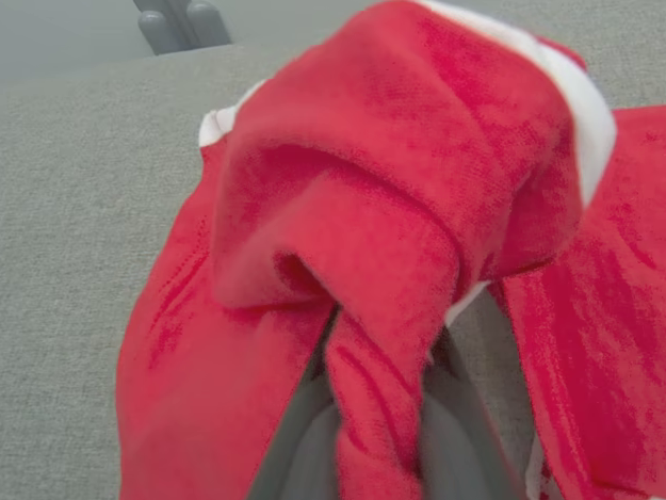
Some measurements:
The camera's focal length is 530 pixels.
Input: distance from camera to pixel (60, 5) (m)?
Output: 0.682
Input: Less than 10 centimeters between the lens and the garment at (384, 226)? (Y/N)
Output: Y
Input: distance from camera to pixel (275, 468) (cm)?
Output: 6.5
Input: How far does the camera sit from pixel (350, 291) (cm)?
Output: 7.3
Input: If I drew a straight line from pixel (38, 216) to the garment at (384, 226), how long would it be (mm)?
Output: 281
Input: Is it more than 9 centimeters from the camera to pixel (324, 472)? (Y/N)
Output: N
